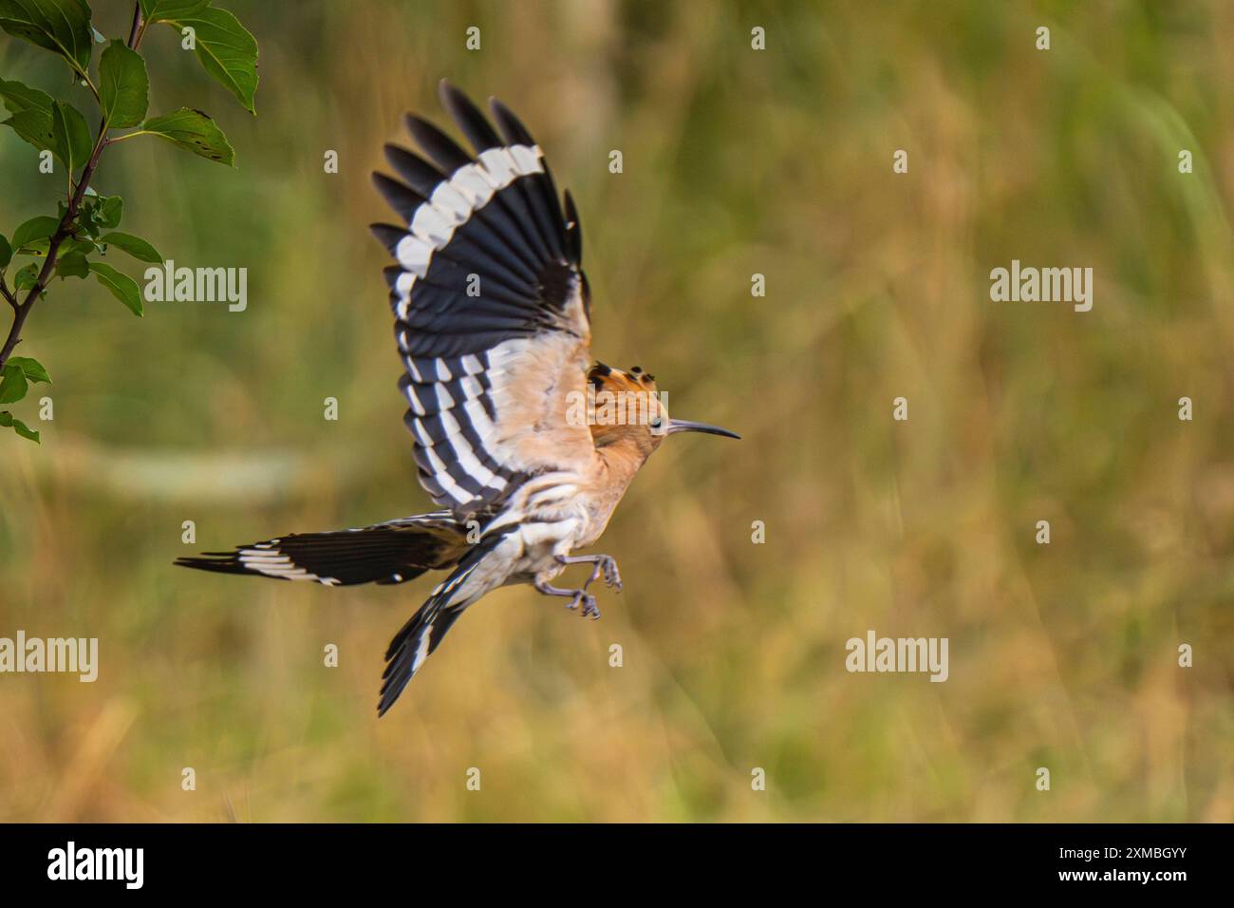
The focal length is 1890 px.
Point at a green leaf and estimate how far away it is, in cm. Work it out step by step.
Location: (193, 134)
Opposite edges: (147, 120), (234, 152)
Apparent size = √((234 - 147)² + (152 - 120)²) = 93 px
True size ≈ 5.1 cm
Depth = focal length × true size / apparent size = 1890 × 5.1 / 93 = 103.6 cm
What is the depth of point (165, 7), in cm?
100.0
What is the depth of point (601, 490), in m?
1.376
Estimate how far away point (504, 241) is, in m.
1.350
